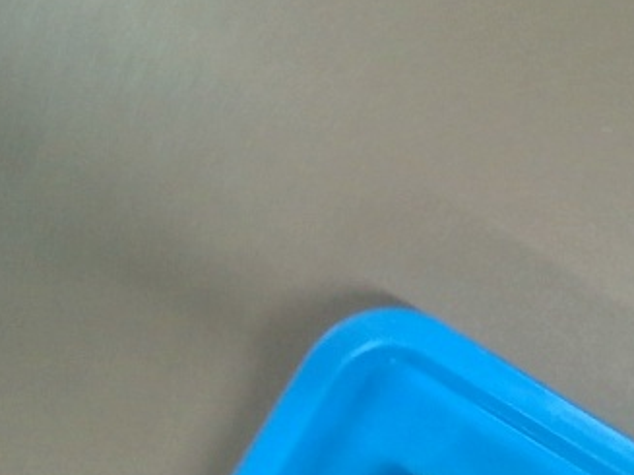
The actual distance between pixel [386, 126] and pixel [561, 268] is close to 3.6 inches.
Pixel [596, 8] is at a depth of 11.7 inches.
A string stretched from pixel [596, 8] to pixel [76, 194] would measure 8.7 inches.
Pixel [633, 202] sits 11.5 inches from the camera.
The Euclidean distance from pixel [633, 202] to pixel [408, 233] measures 3.6 inches.
